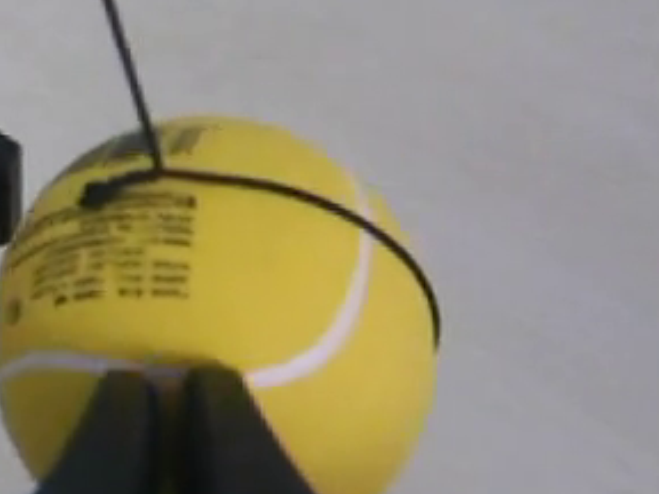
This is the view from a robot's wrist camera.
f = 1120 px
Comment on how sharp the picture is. The picture is rather soft and blurry, so the small printed text can't be read.
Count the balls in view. There is one ball in view.
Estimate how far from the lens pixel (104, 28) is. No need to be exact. 472 mm
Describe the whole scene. A yellow ball with curved white lines and dark printed text sits against a plain pale grey background. A thin black cord wraps over it and runs up out of the top of the picture. Blurry dark shapes, probably the gripper's fingers, show at the bottom.
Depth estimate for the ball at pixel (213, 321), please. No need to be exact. 114 mm
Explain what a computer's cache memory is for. Cache memory keeps frequently used data close to the processor so it can be reached faster than from main memory.
